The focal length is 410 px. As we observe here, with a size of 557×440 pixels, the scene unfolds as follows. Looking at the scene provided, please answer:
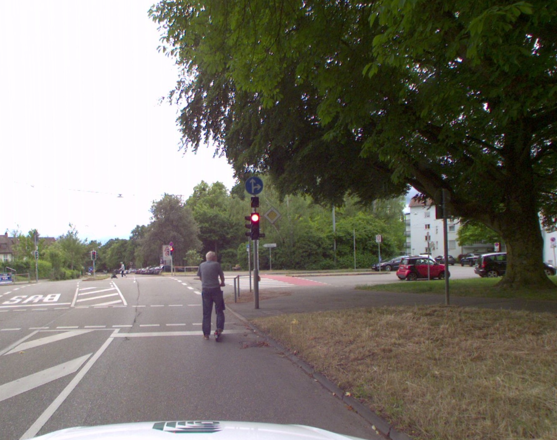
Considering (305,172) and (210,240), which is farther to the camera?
(210,240)

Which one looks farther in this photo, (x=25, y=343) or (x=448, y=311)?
(x=448, y=311)

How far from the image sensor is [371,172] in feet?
55.1

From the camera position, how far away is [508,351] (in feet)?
17.5

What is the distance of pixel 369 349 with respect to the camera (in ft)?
19.6

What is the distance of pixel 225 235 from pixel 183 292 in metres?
42.5

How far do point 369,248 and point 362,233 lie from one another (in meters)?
2.52

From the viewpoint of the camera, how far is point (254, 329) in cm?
932

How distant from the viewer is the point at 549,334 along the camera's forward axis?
21.2 ft

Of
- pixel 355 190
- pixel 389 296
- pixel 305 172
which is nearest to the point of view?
pixel 305 172

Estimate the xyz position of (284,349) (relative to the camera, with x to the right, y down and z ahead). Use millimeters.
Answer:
(59, 2233, 7155)

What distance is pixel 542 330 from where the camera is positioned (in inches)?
266

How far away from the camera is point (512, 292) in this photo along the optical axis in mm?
14259

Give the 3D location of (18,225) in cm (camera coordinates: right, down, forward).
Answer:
(-4971, 53, 6985)

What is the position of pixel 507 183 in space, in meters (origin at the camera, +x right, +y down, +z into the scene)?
(7.02, -1.03, 15.54)

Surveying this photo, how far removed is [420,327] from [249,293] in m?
13.0

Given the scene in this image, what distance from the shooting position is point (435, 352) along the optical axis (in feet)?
17.9

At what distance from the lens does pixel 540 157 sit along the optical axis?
652 inches

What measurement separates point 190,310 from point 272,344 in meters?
6.38

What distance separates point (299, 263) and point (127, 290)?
85.0 ft

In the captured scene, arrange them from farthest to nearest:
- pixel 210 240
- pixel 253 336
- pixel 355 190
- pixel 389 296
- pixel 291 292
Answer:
pixel 210 240 → pixel 355 190 → pixel 291 292 → pixel 389 296 → pixel 253 336

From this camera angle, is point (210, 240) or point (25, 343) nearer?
point (25, 343)

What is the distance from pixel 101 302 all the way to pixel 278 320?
972 centimetres
